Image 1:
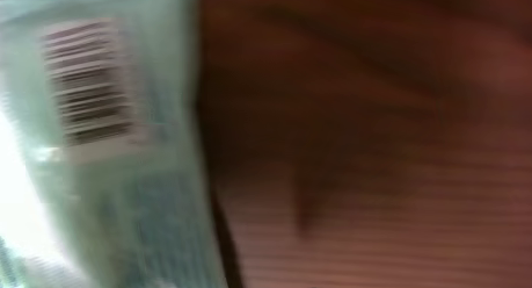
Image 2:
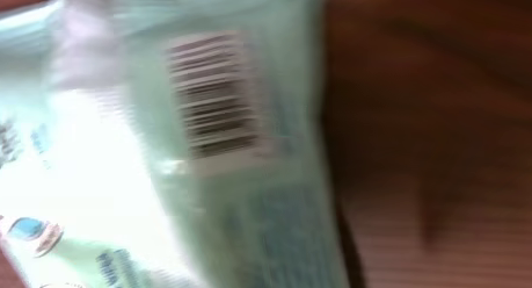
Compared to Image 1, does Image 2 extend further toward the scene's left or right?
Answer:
Left.
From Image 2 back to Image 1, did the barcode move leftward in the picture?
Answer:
Yes.
